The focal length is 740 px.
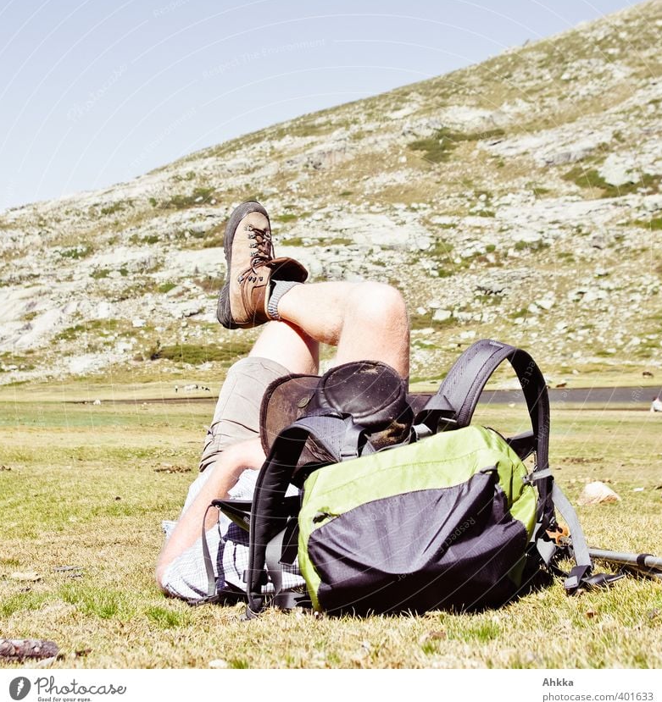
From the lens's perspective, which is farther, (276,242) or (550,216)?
(550,216)

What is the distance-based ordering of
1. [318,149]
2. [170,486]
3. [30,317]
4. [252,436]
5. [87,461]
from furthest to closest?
1. [30,317]
2. [318,149]
3. [87,461]
4. [170,486]
5. [252,436]

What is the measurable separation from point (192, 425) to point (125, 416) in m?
4.48

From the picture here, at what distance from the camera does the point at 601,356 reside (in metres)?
47.0

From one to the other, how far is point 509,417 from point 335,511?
21.7 meters

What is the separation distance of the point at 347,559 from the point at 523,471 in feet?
3.42

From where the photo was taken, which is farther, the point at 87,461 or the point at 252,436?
the point at 87,461

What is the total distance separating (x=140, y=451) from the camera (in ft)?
52.9

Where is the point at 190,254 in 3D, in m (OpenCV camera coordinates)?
(-9.08, -6.23, 47.69)

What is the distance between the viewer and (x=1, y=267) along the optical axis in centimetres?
6802

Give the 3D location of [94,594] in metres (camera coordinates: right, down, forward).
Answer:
(-1.52, 1.56, 4.74)

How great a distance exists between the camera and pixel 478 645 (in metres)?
2.98

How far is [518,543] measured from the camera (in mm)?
3548

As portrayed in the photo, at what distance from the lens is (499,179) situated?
2810 inches

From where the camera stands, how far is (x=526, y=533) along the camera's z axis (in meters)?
3.60

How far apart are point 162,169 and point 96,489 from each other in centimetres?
4521

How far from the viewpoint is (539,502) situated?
411cm

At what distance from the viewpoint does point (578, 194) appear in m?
68.5

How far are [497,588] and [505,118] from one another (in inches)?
2609

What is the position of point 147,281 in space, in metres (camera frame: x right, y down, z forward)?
(-13.85, -5.23, 55.66)

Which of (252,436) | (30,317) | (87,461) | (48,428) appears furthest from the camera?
(30,317)

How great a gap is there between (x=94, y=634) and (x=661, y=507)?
8.37 m

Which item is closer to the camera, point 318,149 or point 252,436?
point 252,436
